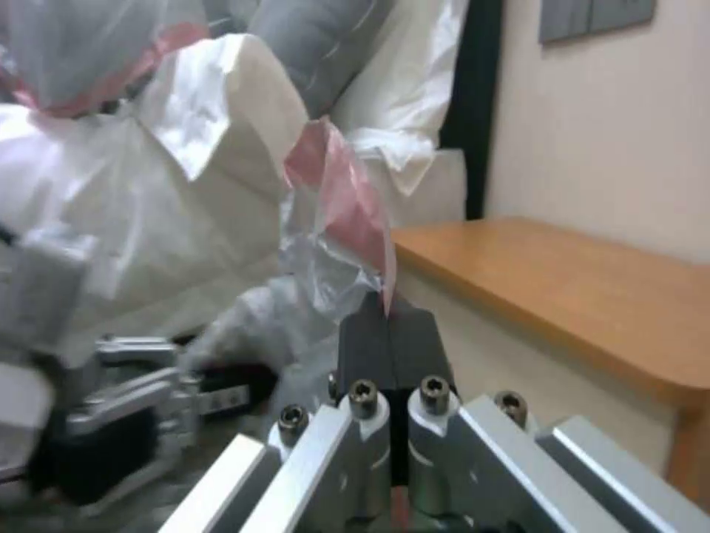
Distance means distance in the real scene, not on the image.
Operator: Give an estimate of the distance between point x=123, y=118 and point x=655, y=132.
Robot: around 72.3 centimetres
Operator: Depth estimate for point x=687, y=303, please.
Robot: around 35.6 centimetres
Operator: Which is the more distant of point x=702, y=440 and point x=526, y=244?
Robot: point x=526, y=244
